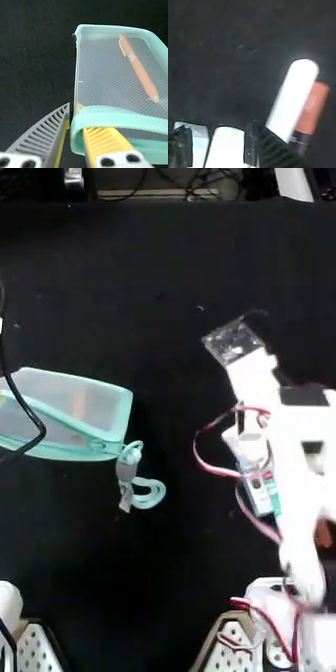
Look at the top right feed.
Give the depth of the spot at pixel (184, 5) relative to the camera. 13.1 cm
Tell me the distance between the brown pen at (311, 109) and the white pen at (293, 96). 1.2 cm
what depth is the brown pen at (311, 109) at 14.8 cm
